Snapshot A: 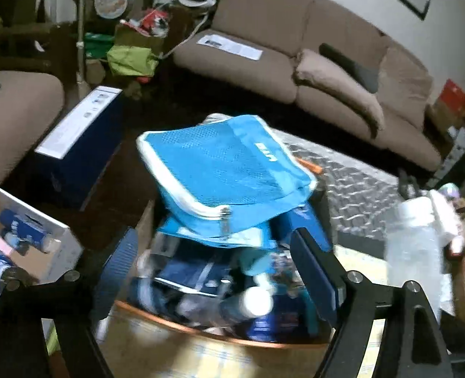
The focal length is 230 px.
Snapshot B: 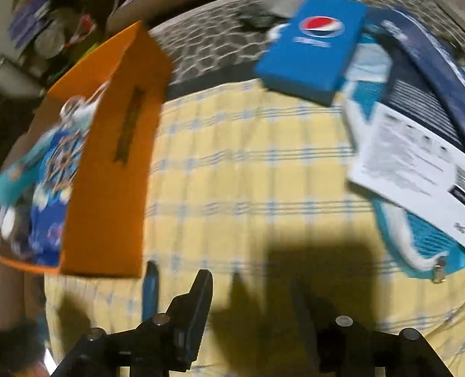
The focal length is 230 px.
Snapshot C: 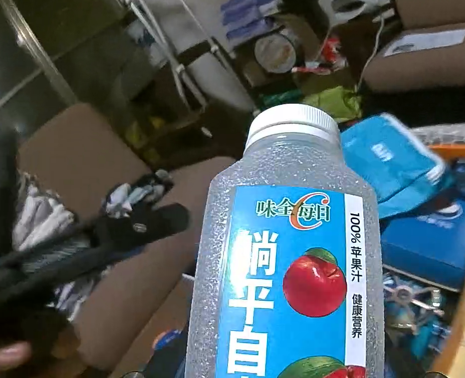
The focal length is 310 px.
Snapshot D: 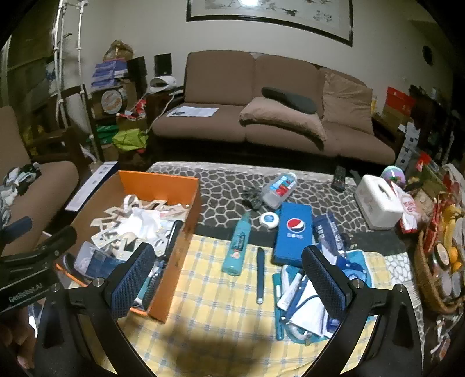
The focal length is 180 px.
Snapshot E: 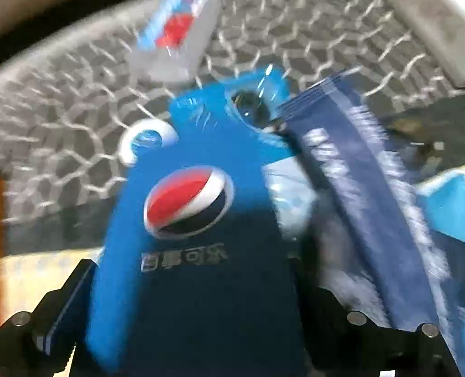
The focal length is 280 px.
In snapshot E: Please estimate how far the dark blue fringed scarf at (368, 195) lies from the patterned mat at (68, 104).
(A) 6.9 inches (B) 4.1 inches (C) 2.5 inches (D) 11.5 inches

D

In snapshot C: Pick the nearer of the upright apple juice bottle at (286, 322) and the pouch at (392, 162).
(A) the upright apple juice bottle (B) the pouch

A

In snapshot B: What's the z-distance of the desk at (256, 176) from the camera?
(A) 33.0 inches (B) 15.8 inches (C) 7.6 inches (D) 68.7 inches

C

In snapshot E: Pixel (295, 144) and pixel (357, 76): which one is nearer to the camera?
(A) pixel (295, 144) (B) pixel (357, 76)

A

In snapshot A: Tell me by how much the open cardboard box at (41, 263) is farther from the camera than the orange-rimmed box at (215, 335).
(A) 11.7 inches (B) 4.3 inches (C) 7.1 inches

C

